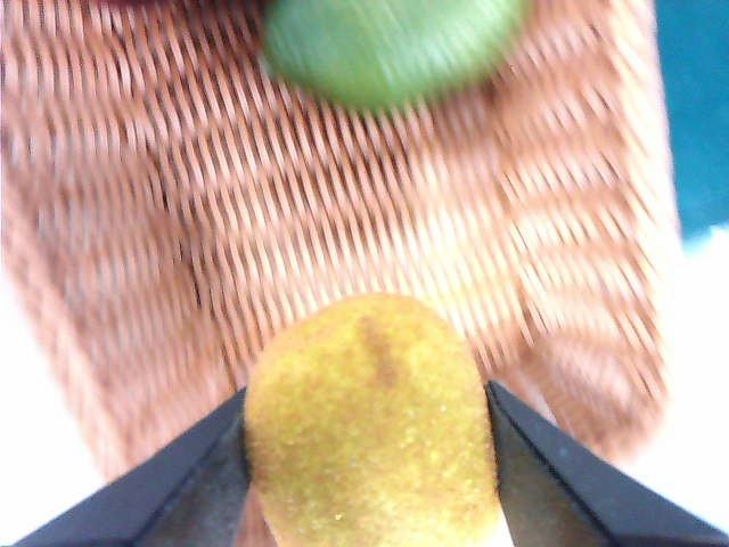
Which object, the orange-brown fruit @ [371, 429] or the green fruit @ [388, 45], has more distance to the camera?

The green fruit is the more distant one.

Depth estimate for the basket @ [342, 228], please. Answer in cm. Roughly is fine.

Roughly 21 cm from the viewpoint.

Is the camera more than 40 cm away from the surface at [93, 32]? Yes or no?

No.

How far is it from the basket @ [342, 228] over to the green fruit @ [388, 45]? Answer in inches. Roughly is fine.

Estimated: 3 in.

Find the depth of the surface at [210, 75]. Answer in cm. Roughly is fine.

Approximately 20 cm.

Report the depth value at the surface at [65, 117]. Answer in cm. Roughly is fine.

Depth: 17 cm.

